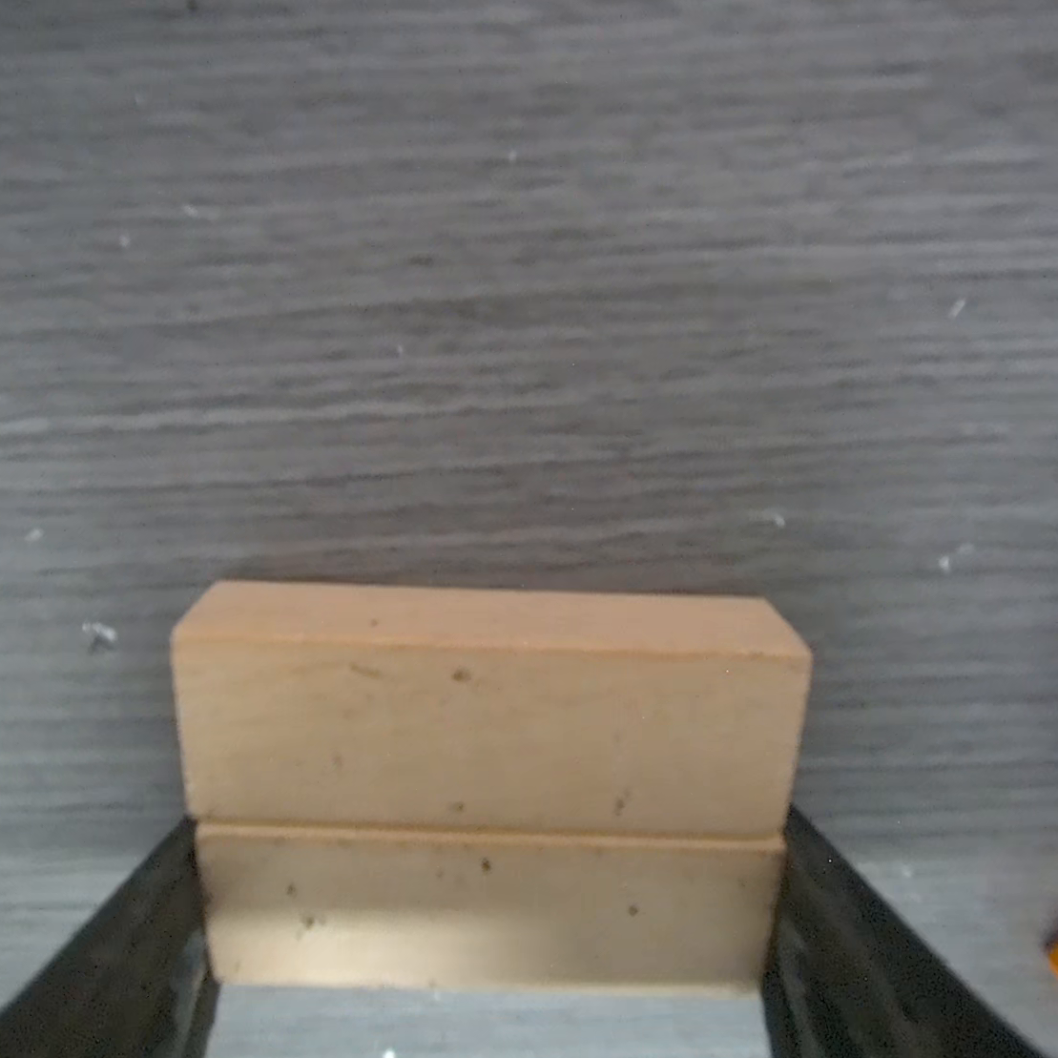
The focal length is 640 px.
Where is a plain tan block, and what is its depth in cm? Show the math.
Location: (443, 708)
Edges: (176, 699), (802, 719)
Apparent size = sqrt((802 - 176)**2 + (719 - 699)**2) = 626 px
True size ~ 7.4 cm
Distance from the camera = focal length * true size / apparent size = 640 * 7.4 / 626 = 7.6 cm
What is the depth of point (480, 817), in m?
0.08
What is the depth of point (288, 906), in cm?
8.2
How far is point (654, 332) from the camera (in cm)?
7.9
